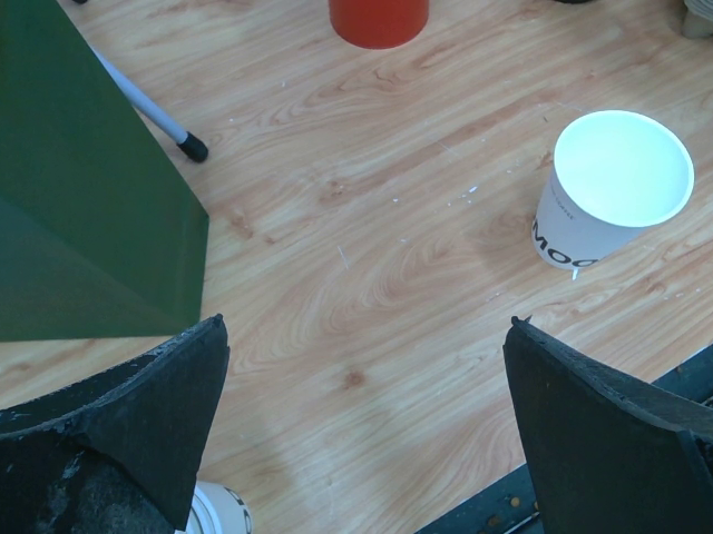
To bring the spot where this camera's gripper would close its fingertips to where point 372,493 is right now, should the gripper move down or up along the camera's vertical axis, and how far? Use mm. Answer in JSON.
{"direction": "down", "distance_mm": 145}

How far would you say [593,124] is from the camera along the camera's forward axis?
1.049 feet

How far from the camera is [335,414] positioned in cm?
36.7

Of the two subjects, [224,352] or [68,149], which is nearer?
[224,352]

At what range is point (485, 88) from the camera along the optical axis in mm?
472

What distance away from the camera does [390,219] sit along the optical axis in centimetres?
42.5

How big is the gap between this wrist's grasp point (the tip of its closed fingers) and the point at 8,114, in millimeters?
173

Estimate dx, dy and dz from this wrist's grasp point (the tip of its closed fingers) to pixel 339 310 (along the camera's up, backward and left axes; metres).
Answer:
(-0.017, -0.248, 0.017)

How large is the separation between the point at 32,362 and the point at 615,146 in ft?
1.559

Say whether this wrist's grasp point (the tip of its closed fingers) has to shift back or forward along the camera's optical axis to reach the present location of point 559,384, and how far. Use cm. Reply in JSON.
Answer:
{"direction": "back", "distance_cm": 4.4}

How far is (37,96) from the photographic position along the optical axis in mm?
216

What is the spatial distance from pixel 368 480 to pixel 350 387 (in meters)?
0.068

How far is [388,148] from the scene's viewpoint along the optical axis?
453mm

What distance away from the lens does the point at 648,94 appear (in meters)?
0.457

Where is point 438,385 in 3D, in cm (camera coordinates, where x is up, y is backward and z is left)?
(-9.2, -37.0, -6.4)

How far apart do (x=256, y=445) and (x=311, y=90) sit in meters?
0.335

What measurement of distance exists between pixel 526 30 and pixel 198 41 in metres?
0.345

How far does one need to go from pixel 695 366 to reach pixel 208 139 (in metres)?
0.469

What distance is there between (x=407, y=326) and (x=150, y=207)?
0.209m

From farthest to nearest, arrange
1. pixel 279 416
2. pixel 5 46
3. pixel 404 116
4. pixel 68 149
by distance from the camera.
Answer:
pixel 404 116 → pixel 279 416 → pixel 68 149 → pixel 5 46

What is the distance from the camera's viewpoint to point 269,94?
0.485 m

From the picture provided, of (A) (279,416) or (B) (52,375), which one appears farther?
(B) (52,375)

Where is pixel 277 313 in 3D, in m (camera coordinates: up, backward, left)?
(-0.038, -0.401, 0.065)

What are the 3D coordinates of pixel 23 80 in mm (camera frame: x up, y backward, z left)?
(79, -207, 141)

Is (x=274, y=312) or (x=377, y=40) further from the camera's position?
(x=377, y=40)

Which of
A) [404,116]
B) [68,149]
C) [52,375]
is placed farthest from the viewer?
[404,116]

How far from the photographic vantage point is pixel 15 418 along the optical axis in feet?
0.246
